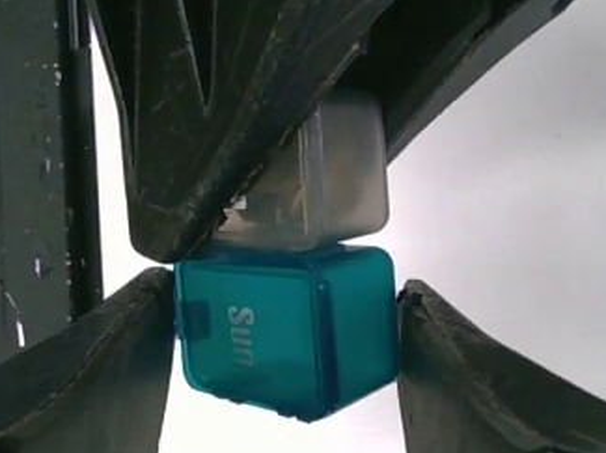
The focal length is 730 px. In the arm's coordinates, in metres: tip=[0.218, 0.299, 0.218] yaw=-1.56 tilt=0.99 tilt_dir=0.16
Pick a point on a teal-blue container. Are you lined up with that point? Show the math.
Teal-blue container: at (286, 334)
Spot straight below the gripper: (281, 292)
Error right in the picture: about 0.007 m
Error up in the picture: about -0.006 m
Picture right, in the arm's axes = (cos(yaw), sin(yaw)) = (cos(-1.56), sin(-1.56)) = (0.011, -1.000)
Picture up, in the arm's axes = (-sin(yaw), cos(yaw)) = (1.000, 0.011)
Move = error right * picture right + error up * picture up = 0.007 * (0.011, -1.000) + (-0.006) * (1.000, 0.011) = (-0.006, -0.007) m
Target = tip + move = (0.218, 0.299) + (-0.006, -0.007) = (0.212, 0.292) m
Distance to move = sqrt((-0.006)^2 + (-0.007)^2) = 0.009 m
Lined up (within 0.02 m)? 0.009 < 0.02, so yes
